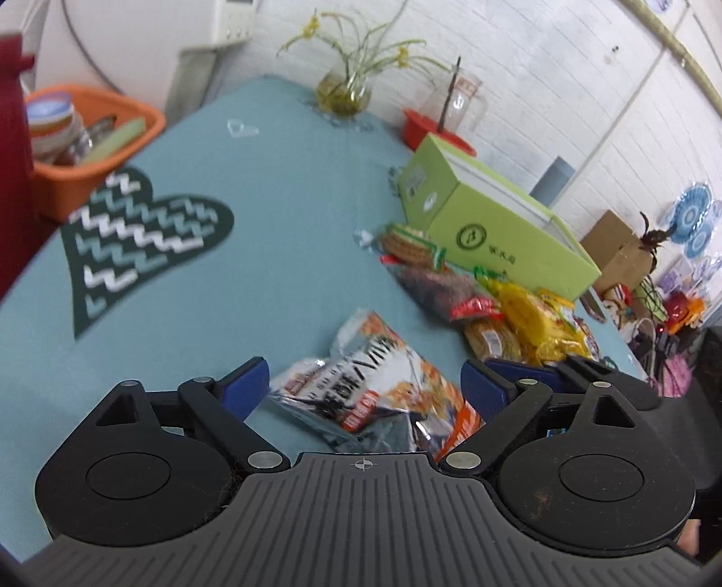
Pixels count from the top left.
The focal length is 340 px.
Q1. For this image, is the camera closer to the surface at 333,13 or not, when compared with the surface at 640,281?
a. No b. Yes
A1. b. Yes

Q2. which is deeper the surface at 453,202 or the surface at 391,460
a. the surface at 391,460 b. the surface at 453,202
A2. b. the surface at 453,202

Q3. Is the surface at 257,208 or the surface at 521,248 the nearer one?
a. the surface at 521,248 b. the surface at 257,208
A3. b. the surface at 257,208

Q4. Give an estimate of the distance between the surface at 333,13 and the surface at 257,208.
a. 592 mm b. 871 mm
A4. a. 592 mm

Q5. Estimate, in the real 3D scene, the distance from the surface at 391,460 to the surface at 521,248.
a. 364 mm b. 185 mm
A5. a. 364 mm

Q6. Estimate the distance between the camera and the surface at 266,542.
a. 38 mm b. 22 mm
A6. a. 38 mm

